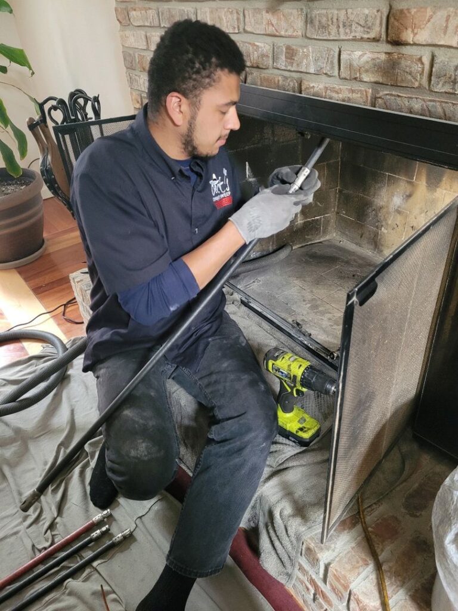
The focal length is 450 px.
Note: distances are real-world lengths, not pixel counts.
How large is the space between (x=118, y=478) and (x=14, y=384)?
2.90 ft

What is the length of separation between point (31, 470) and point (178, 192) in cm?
105

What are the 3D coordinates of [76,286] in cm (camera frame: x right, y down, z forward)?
(-67, -9, 198)

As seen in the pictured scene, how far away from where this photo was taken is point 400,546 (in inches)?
39.2

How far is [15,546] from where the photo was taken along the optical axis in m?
1.30

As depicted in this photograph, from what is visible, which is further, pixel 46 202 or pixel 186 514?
pixel 46 202

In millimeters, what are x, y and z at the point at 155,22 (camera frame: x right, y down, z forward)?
(-237, -917, 1459)

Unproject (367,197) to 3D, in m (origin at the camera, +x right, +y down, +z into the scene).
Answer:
(0.49, -0.38, 1.59)

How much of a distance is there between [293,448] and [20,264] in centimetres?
209

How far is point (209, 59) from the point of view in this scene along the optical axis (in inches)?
38.4

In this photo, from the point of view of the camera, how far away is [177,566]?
1.03 meters

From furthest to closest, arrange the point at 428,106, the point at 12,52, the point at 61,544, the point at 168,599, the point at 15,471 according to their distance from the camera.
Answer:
1. the point at 12,52
2. the point at 15,471
3. the point at 61,544
4. the point at 168,599
5. the point at 428,106

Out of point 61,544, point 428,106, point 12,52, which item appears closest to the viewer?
point 428,106

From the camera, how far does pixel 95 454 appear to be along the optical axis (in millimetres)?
1504

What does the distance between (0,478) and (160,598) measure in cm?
75

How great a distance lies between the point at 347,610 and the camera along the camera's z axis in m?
0.98

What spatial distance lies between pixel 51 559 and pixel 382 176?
5.01 ft

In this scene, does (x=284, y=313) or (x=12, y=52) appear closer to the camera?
(x=284, y=313)

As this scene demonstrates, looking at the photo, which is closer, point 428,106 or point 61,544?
point 428,106

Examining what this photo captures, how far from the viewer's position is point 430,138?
84 cm

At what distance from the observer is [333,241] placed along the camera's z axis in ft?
5.89

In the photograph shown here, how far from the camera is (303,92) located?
108cm

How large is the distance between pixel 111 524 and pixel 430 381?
0.99 metres
